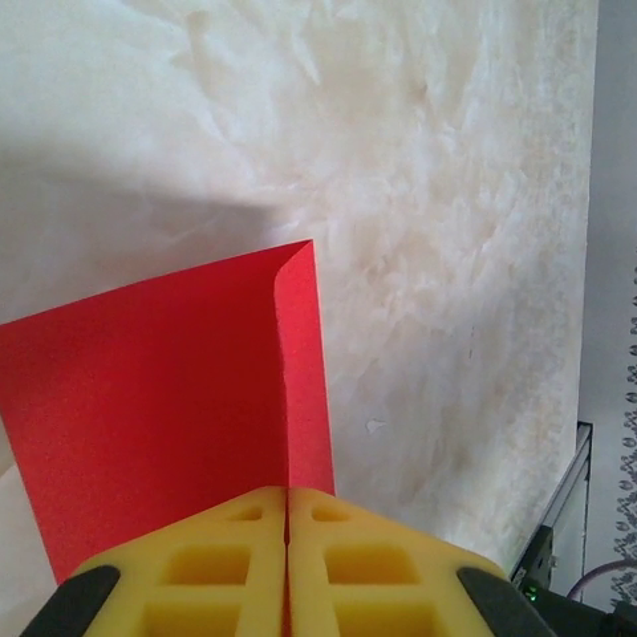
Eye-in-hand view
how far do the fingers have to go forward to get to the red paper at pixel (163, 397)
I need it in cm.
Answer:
2.7 cm
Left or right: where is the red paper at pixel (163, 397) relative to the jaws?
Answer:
left
